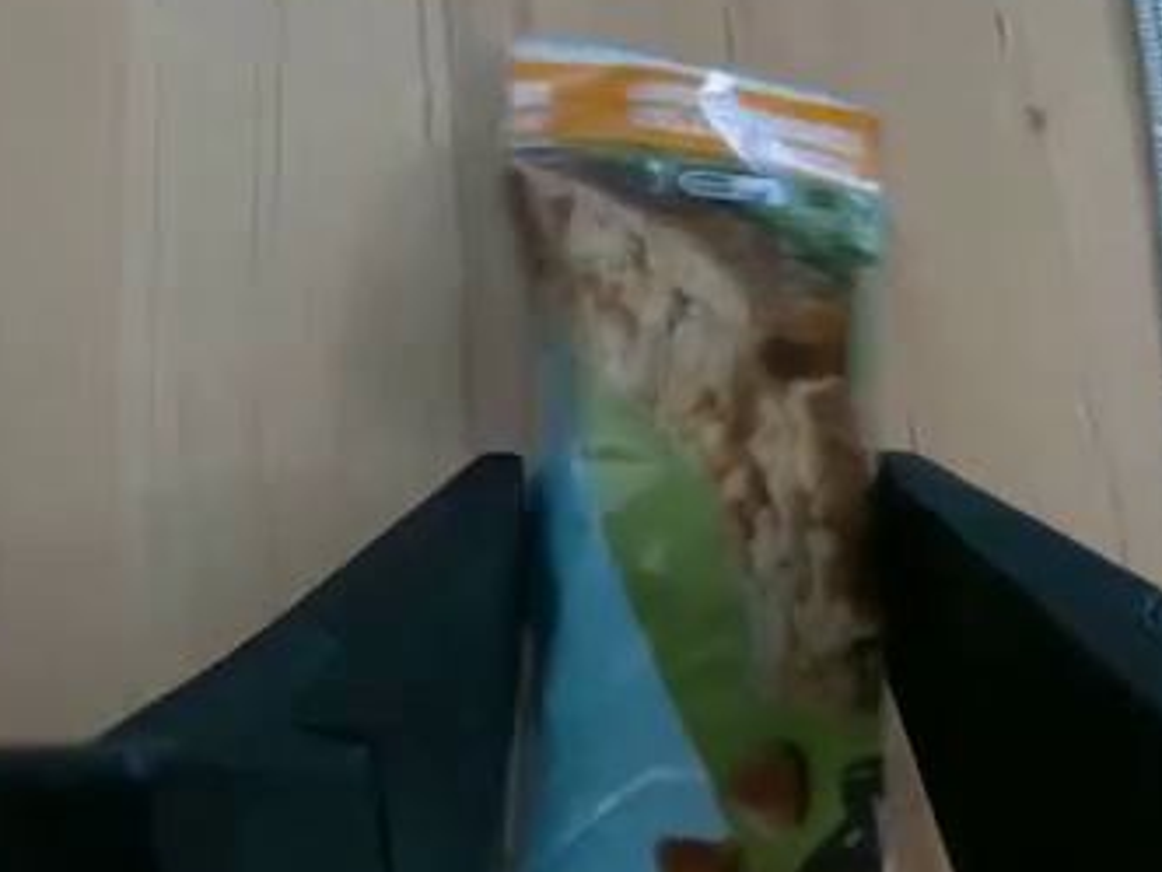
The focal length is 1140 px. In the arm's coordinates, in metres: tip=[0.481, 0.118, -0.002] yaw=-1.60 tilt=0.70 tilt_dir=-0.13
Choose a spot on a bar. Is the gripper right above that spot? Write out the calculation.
Bar: pixel (698, 372)
Spot straight below the gripper: (701, 499)
Gap right in the image ~ -0.004 m
Gap up in the image ~ 0.007 m
Image right, in the arm's axes = (cos(yaw), sin(yaw)) = (cos(-1.60), sin(-1.60)) = (-0.029, -1.000)
Image up, in the arm's axes = (-sin(yaw), cos(yaw)) = (1.000, -0.029)
Move = gap right * image right + gap up * image up = -0.004 * (-0.029, -1.000) + 0.007 * (1.000, -0.029) = (0.007, 0.004) m
New position = tip + move = (0.481, 0.118) + (0.007, 0.004) = (0.488, 0.122) m
Length of the move = sqrt(0.007**2 + 0.004**2) = 0.008 m
Lined up (within 0.02 m)? 0.008 < 0.02, so yes
